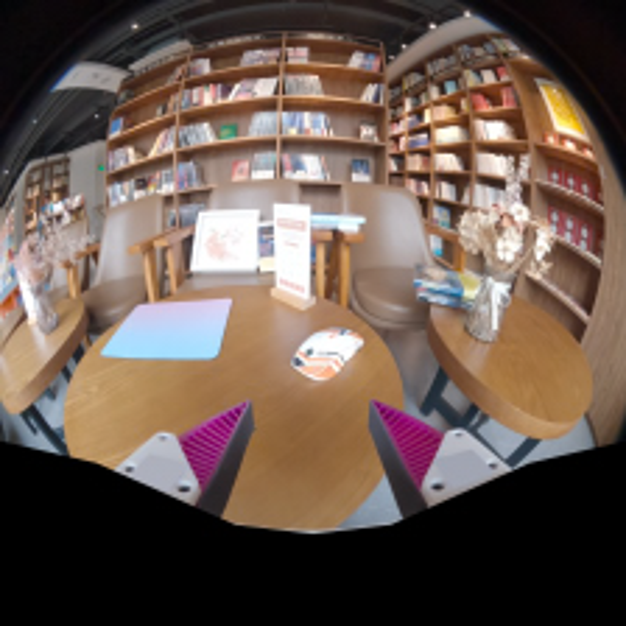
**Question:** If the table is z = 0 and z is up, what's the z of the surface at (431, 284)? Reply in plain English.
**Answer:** The surface at (431, 284) is 1.5 in above the table.

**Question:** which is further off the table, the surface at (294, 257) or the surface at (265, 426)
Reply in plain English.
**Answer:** Of the surface at (294, 257) and the surface at (265, 426), the surface at (294, 257) is higher.

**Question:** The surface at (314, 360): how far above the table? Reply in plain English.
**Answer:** Measured up from the table, the surface at (314, 360) is at 1.0 in.

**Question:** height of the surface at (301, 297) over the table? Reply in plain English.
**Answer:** The surface at (301, 297) is 0.7 in above the table.

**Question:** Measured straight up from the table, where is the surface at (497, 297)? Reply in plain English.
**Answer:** Measured up from the table, the surface at (497, 297) is at 4.1 in.

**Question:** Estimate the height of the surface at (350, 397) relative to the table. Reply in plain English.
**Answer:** The surface at (350, 397) is 0.0 in above the table.

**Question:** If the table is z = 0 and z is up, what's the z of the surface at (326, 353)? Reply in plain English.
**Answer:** Measured up from the table, the surface at (326, 353) is at 1.3 in.

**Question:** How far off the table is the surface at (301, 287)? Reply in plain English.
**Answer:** Relative to the table, the height of the surface at (301, 287) is 1.6 in.

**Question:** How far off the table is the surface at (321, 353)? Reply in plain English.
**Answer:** Relative to the table, the height of the surface at (321, 353) is 1.3 in.

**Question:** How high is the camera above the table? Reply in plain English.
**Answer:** The lens's height over the table is 9.9 in.

